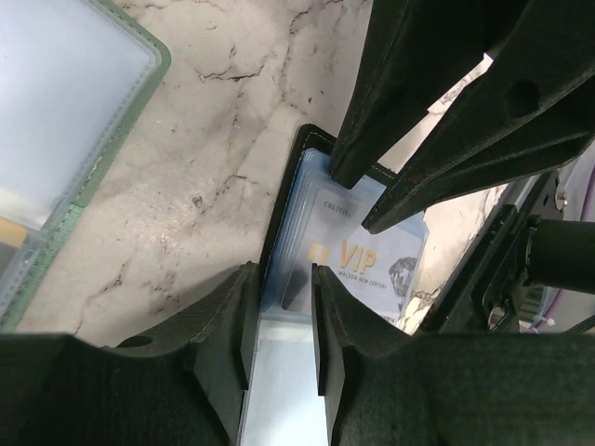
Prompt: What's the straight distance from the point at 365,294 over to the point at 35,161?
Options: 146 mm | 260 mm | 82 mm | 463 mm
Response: 146 mm

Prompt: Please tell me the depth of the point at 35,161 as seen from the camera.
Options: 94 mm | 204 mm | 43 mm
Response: 94 mm

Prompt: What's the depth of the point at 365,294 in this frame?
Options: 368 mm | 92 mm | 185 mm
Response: 185 mm

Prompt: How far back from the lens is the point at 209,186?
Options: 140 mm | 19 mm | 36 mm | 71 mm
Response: 140 mm

